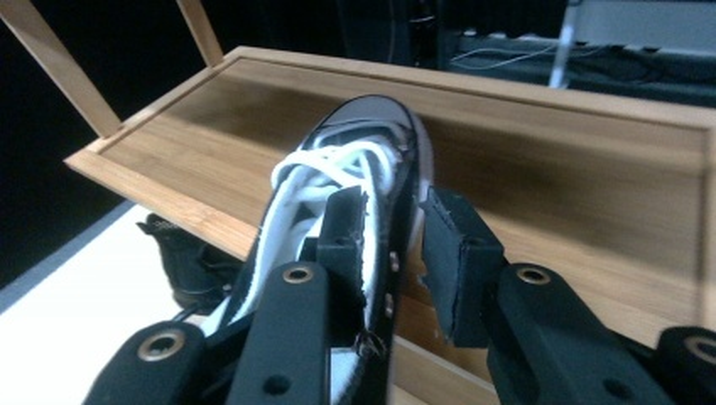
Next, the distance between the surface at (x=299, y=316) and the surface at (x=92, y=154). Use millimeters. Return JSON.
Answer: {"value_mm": 357}
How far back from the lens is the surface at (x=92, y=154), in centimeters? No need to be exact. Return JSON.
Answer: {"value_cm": 33}
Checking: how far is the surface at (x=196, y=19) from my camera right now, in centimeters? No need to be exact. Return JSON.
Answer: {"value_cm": 38}
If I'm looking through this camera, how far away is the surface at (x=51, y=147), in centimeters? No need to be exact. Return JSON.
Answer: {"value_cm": 65}
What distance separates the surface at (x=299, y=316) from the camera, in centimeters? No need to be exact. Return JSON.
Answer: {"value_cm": 6}
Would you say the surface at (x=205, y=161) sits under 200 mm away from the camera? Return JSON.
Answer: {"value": false}
